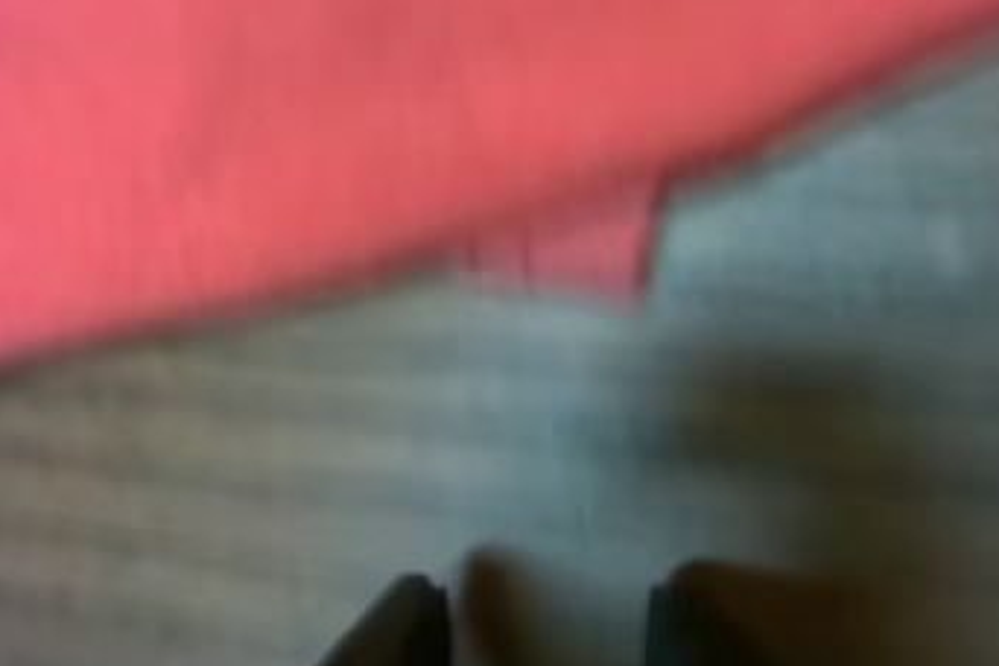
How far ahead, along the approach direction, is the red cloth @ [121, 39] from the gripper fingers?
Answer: 5.3 centimetres
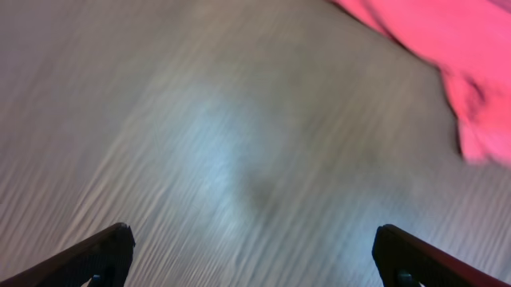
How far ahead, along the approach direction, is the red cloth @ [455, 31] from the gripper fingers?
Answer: 19.8 centimetres
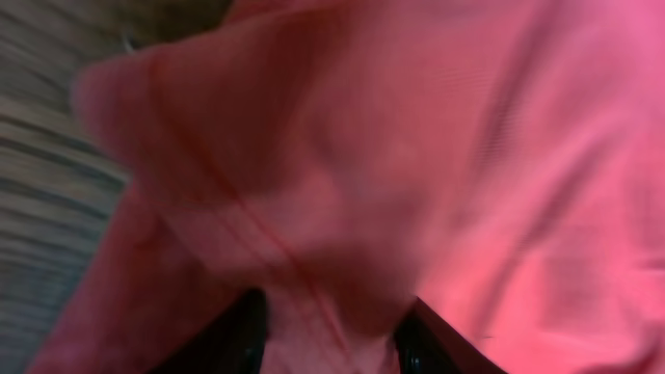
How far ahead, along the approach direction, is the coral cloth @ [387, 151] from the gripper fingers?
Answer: 1.2 centimetres
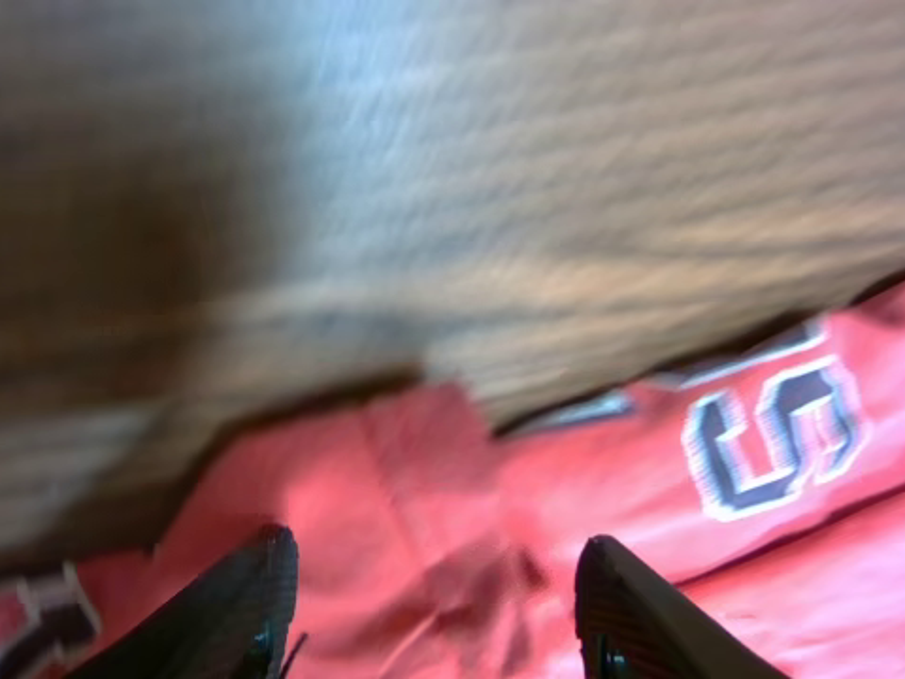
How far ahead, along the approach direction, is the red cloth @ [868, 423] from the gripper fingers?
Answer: 7.0 centimetres
